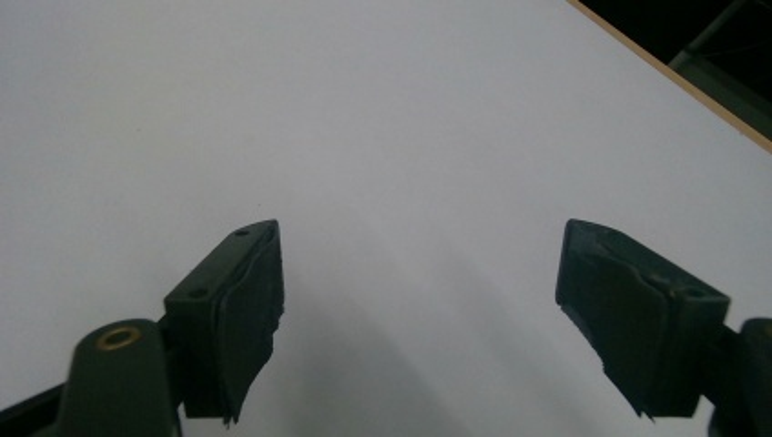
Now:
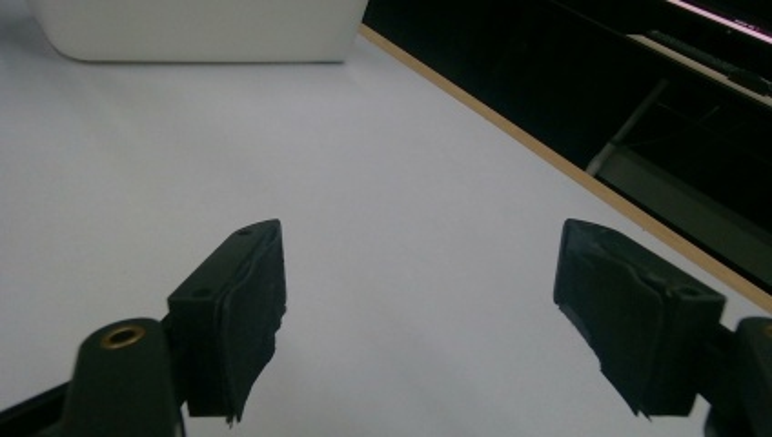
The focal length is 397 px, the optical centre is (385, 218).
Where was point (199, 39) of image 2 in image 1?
out of view
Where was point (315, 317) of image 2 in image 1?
[364, 195]
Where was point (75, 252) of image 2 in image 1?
[82, 102]
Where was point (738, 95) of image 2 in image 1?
out of view
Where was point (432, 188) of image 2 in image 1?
[497, 66]
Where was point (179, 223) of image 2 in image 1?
[202, 79]
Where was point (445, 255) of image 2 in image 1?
[512, 140]
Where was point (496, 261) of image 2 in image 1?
[571, 151]
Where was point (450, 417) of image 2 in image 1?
[519, 314]
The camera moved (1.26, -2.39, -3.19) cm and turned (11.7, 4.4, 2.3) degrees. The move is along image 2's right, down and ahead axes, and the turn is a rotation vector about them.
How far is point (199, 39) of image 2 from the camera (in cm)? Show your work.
In image 1: out of view, so can't triangulate
Estimated depth ≈ 31.5 cm
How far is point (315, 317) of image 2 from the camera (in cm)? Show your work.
In image 1: (364, 195)
Lens distortion: small
Corrected for the turn = (364, 195) rotated by (-11.7, -4.4, -2.3) degrees = (334, 278)
Disparity in y = 278 − 317 = -39 px
Pixels from centre = 278 − 218 = 60 px
Depth = (focal length × move down − pixels from centre × move ahead) ÷ disparity = (397 × (-2.39) − 60 × (-3.19)) ÷ (-39) = (-948.83 − (-191.4)) ÷ (-39) = -757.43 ÷ (-39) = 19.4 cm
